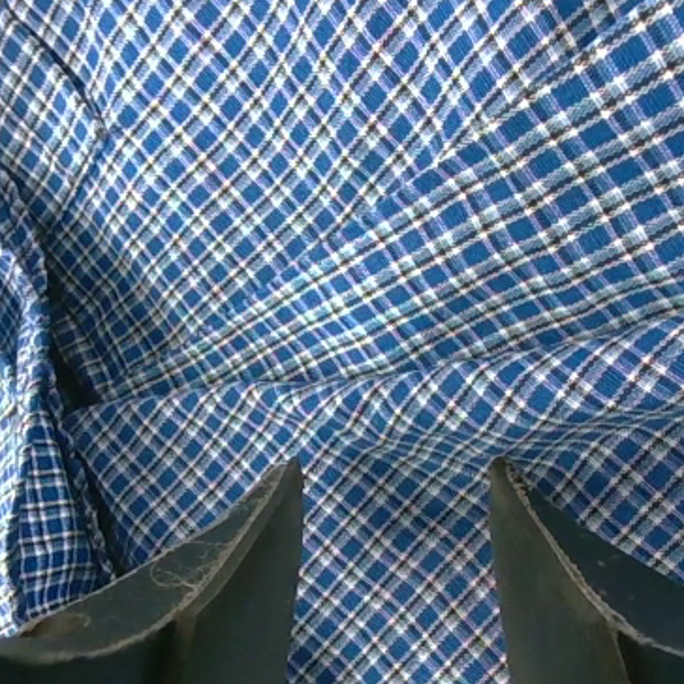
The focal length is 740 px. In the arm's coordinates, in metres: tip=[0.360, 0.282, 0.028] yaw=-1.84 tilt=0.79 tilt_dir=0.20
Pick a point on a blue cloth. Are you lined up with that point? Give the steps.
Blue cloth: at (626, 213)
Going straight down, the gripper lands at: (402, 480)
Gap right in the picture ≈ 0.044 m
Gap up in the picture ≈ 0.052 m
Picture right, in the arm's axes = (cos(yaw), sin(yaw)) = (cos(-1.84), sin(-1.84)) = (-0.266, -0.964)
Picture up, in the arm's axes = (-sin(yaw), cos(yaw)) = (0.964, -0.266)
Move = gap right · picture right + gap up · picture up = 0.044 · (-0.266, -0.964) + 0.052 · (0.964, -0.266) = (0.038, -0.056) m
Goal = tip + move = (0.360, 0.282) + (0.038, -0.056) = (0.398, 0.226) m
Length of the move = √(0.038² + (-0.056)²) = 0.068 m
Lined up (within 0.02 m)? 0.068 ≥ 0.02, so no
